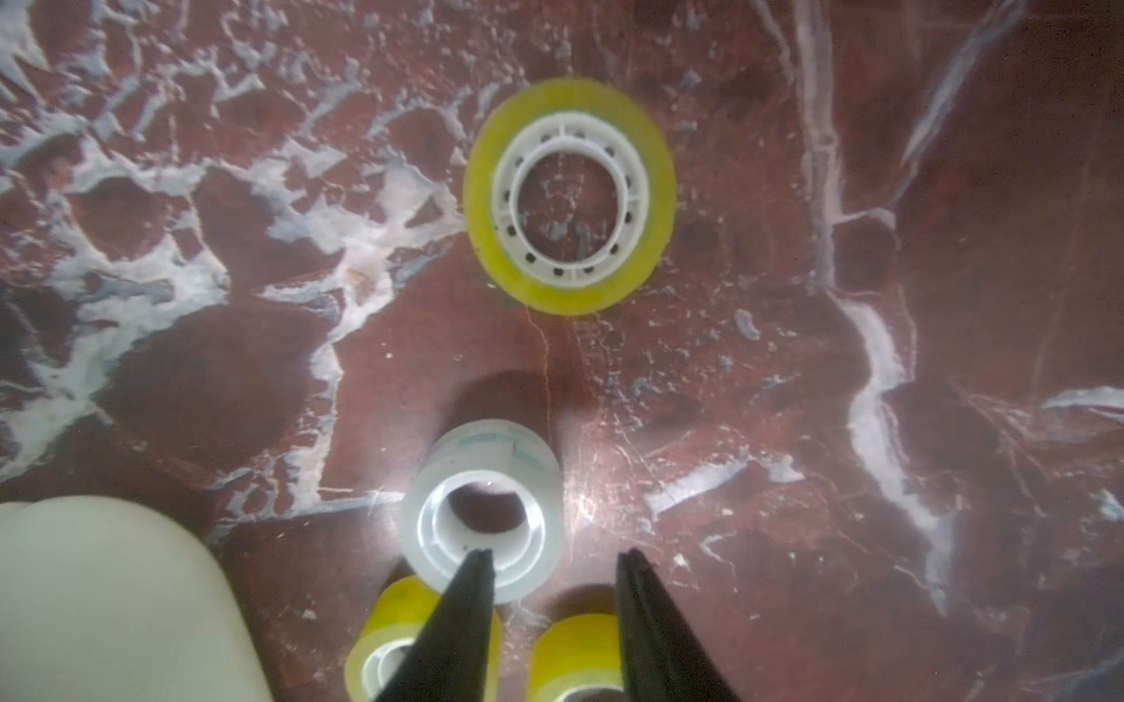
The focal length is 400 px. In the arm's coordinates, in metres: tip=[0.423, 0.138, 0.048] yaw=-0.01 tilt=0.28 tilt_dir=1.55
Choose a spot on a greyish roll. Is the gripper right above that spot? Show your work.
Greyish roll: pixel (486, 450)
Spot straight below the gripper: (555, 530)
Offset right in the picture: about -0.018 m
Offset up in the picture: about 0.022 m
Picture right, in the arm's axes = (cos(yaw), sin(yaw)) = (cos(-0.01), sin(-0.01)) = (1.000, -0.010)
Picture up, in the arm's axes = (-sin(yaw), cos(yaw)) = (0.010, 1.000)
Move = offset right * picture right + offset up * picture up = -0.018 * (1.000, -0.010) + 0.022 * (0.010, 1.000) = (-0.018, 0.022) m
Goal = tip + move = (0.423, 0.138) + (-0.018, 0.022) = (0.405, 0.160) m
Length of the move = sqrt((-0.018)^2 + 0.022^2) = 0.028 m
Lined up (within 0.02 m)? 0.028 >= 0.02, so no
